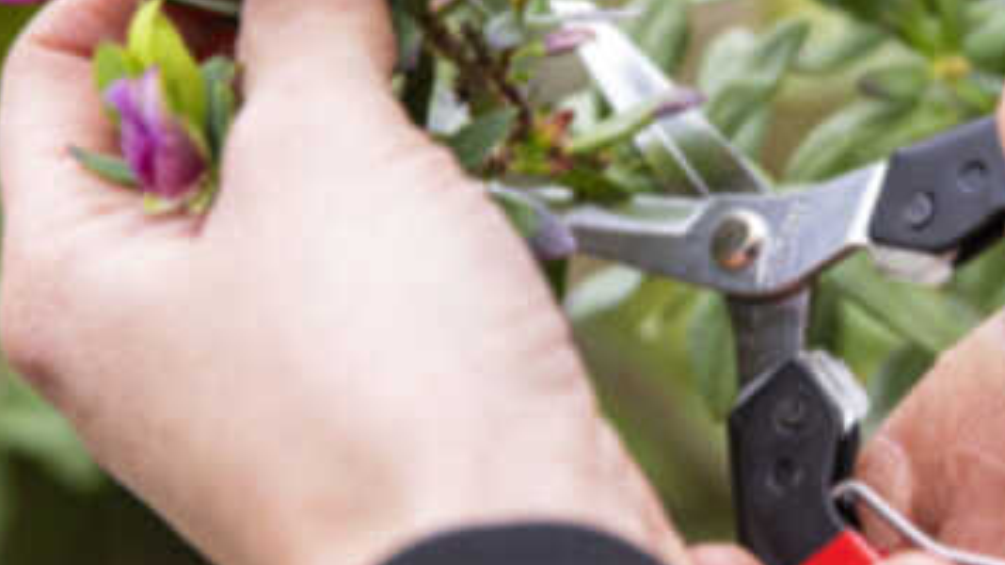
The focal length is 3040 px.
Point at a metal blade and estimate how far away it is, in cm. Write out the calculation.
Position in the image: (726, 233)
Opposite edges: (509, 193), (865, 233)
Apparent size = √((865 − 509)² + (233 − 193)²) = 358 px
True size ≈ 5.4 cm
Distance from the camera = focal length × true size ÷ apparent size = 3040 × 5.4 ÷ 358 = 45.9 cm
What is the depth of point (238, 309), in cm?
39.7
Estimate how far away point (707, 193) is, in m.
0.461
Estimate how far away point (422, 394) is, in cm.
38.6
